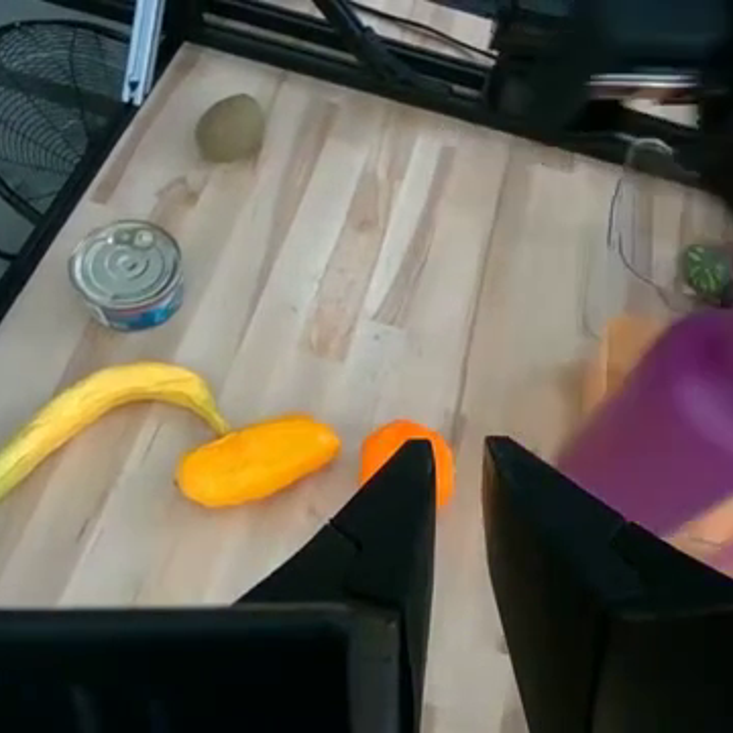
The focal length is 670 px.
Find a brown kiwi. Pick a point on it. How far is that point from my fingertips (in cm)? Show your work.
Where the fingertips would meet: pixel (471, 473), depth: about 10.9 cm
Brown kiwi: pixel (233, 123), depth: about 61.9 cm
Forward = object depth - fingertip depth = 61.9 - 10.9 = 51.0 cm
Right of the fingertips: about -17.3 cm
Down from the fingertips: about -24.1 cm
Distance = sqrt(forward^2 + right^2 + down^2) = sqrt(51.0^2 + (-17.3)^2 + (-24.1)^2) = 59.0 cm
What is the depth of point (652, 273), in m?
0.660
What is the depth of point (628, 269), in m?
0.659
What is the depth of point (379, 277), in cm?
60.8
